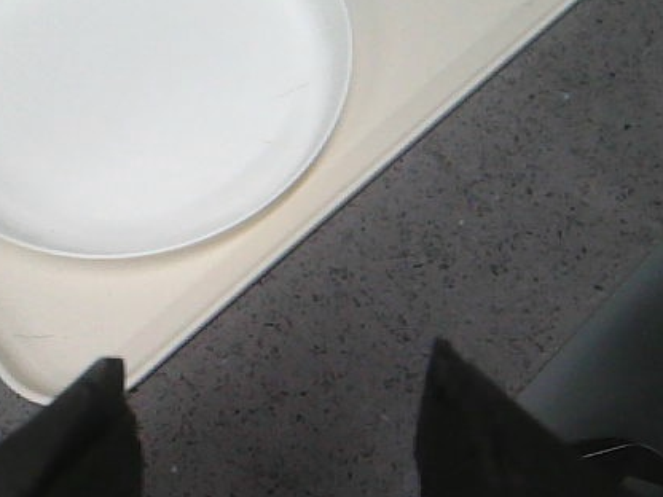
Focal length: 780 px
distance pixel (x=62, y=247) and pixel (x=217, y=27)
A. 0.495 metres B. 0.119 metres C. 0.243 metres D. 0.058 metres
B. 0.119 metres
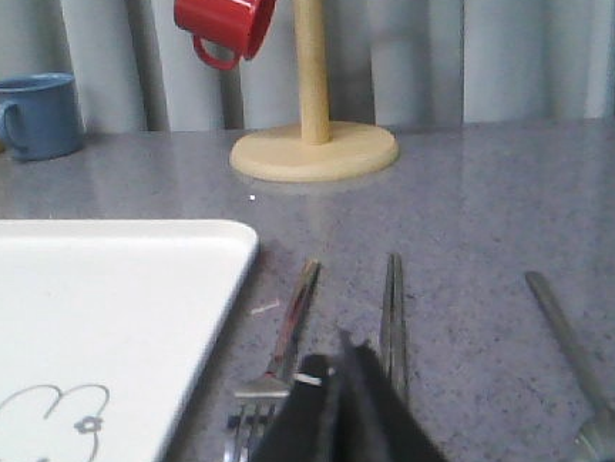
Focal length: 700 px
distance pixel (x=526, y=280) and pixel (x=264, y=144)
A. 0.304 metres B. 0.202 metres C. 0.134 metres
A. 0.304 metres
